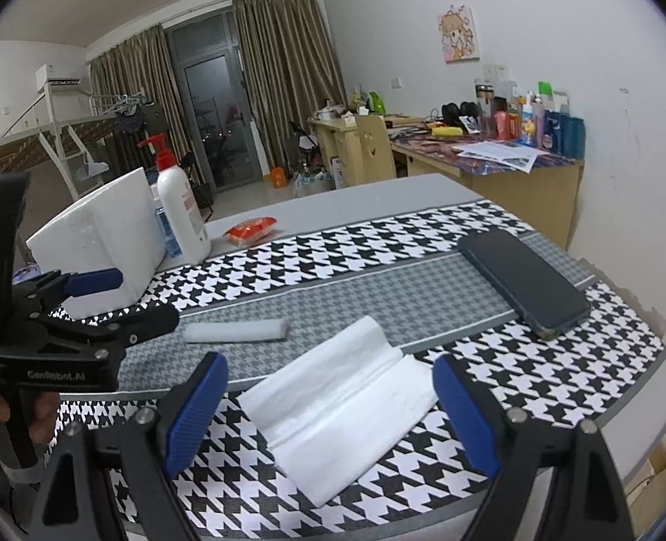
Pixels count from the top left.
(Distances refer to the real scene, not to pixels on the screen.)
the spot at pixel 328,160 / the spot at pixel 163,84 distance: 8.3 feet
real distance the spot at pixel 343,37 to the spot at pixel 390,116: 5.2 feet
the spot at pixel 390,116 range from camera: 6.5 feet
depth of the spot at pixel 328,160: 8.5 feet
